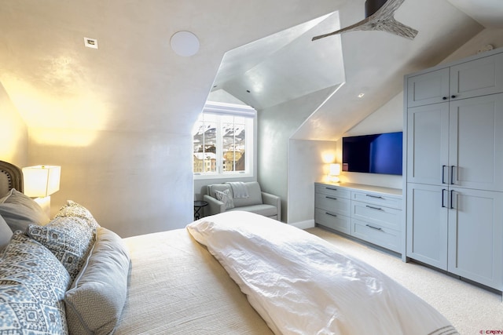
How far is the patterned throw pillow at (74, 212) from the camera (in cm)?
161.4
